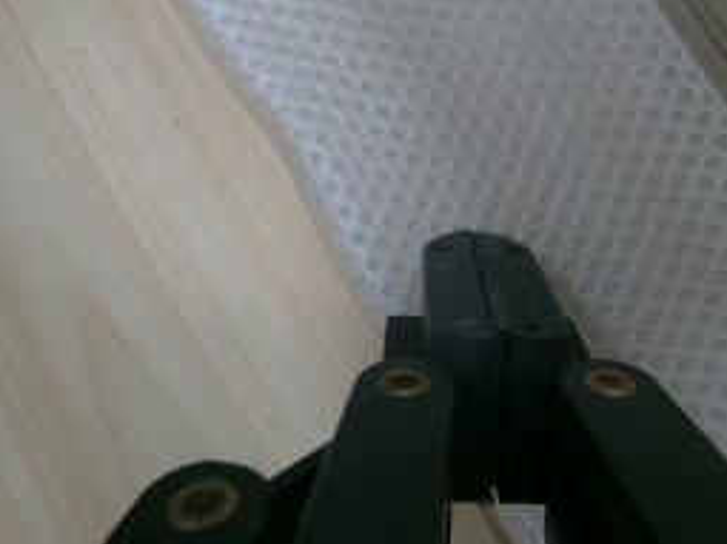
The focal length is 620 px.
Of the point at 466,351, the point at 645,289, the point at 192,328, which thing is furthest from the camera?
the point at 192,328

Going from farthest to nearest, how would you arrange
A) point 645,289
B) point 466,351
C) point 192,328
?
point 192,328 > point 645,289 > point 466,351

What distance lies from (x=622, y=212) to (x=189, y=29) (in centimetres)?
8.8

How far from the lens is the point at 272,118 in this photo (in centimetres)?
11.6

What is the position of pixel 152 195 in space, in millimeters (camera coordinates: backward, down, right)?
(-120, -15, -39)

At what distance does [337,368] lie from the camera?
0.376ft

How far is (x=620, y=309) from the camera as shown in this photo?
0.10 m

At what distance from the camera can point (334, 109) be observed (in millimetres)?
104

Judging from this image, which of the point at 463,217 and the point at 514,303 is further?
the point at 463,217

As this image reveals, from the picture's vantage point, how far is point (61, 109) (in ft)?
0.40

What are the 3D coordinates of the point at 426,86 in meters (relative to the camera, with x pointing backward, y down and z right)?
(-0.102, -0.031, 0.011)

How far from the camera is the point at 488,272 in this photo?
0.260 feet

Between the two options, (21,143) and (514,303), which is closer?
(514,303)

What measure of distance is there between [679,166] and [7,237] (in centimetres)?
12.2

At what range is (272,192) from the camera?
0.386ft

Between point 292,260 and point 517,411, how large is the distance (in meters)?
0.06

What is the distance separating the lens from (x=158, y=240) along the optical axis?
4.71 inches

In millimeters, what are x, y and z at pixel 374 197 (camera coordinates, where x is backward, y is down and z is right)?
(-102, -12, 2)

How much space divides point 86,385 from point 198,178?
0.04 metres

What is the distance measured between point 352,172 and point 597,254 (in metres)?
0.04

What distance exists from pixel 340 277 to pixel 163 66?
0.05m

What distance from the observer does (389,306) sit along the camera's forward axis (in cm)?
10.3
